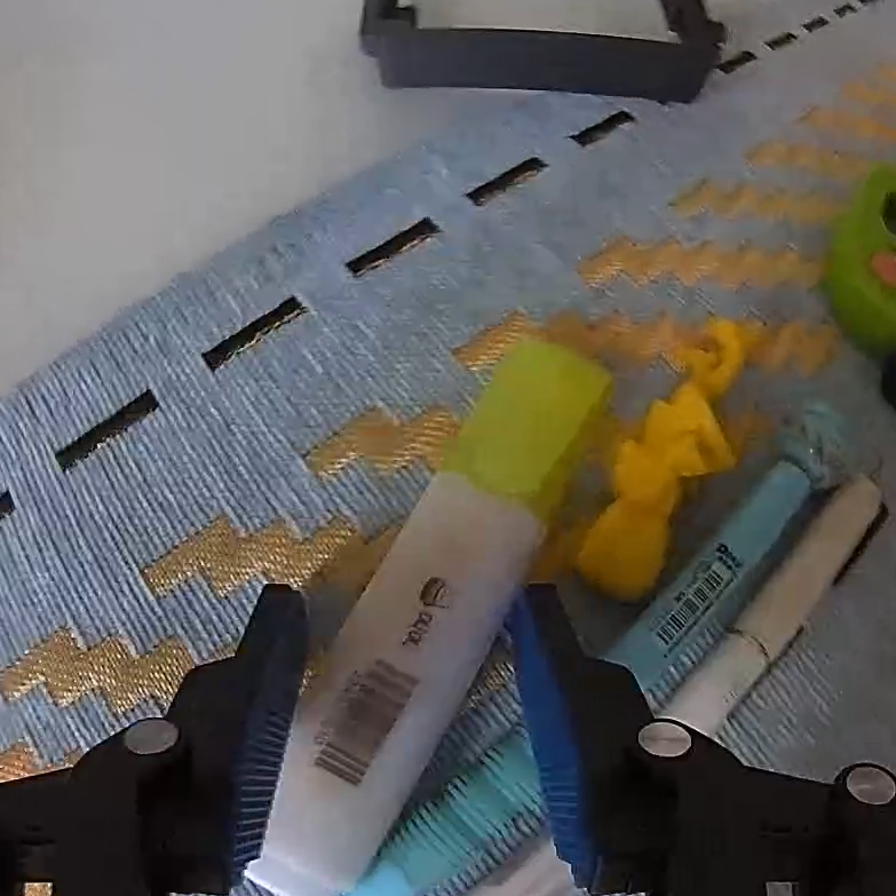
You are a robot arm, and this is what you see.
How wide should I open the fingers to get around the yellow-green cap? (Unit: millimeters)

22

Find which of the yellow-green cap and the light-blue pen lies farther from the camera.

yellow-green cap

Tell me the distance between the yellow-green cap at (x=523, y=437) and the light-blue pen at (x=453, y=830). (Unit: millimeters)

71

